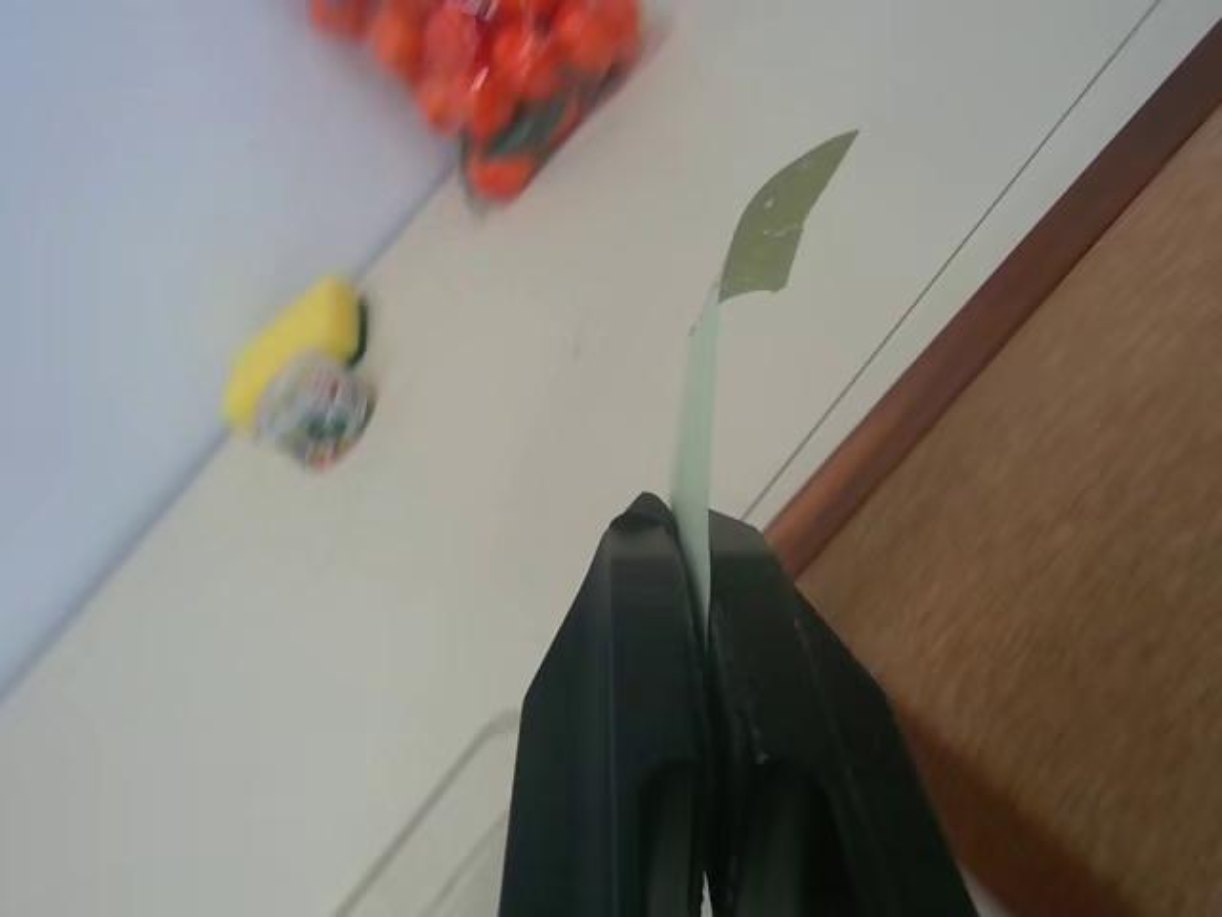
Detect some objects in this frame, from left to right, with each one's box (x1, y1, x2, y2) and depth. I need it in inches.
1. yellow sponge: [223, 277, 363, 432]; 19.1 in
2. red tomato bag: [311, 0, 642, 203]; 16.7 in

